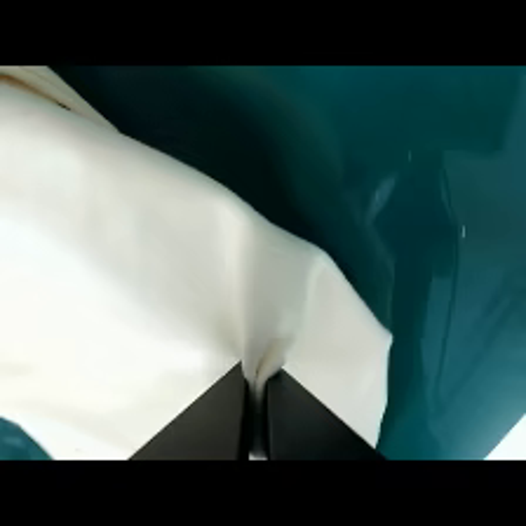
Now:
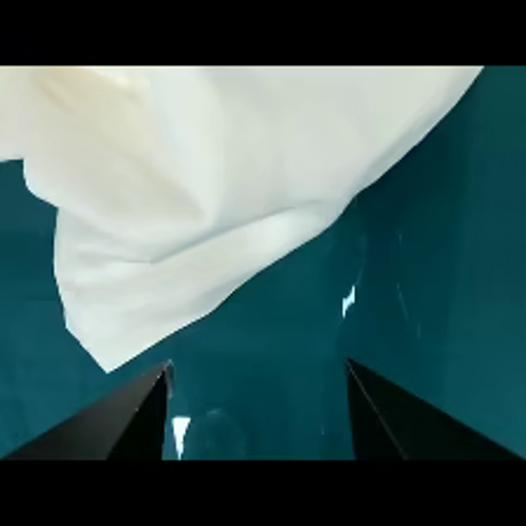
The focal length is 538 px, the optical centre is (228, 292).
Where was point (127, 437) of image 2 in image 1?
on the gripper
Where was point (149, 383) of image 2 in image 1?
on the gripper
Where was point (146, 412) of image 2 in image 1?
on the gripper
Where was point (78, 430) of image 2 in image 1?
on the gripper
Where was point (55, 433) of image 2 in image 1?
on the gripper
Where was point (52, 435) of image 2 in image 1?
on the gripper
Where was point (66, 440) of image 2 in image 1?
on the gripper
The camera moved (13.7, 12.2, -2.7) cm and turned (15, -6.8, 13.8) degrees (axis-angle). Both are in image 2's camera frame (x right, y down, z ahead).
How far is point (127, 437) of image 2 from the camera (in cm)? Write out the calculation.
Match in image 1: it moves with the camera, so can't triangulate
Depth by eye ≈ 12.8 cm
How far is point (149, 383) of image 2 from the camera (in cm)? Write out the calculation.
Match in image 1: it moves with the camera, so can't triangulate
Depth by eye ≈ 14.8 cm
